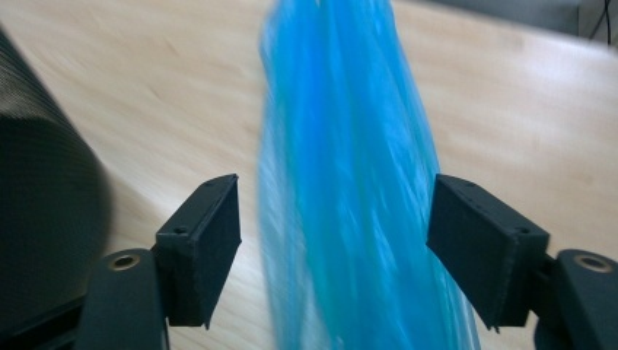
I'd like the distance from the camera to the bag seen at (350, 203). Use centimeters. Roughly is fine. 20cm
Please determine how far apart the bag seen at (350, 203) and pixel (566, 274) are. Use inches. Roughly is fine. 6in
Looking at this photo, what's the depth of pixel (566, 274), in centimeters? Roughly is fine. 6cm
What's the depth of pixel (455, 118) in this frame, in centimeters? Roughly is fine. 24cm
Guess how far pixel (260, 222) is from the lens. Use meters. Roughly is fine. 0.19m
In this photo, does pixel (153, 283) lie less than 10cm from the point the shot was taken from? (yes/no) Yes
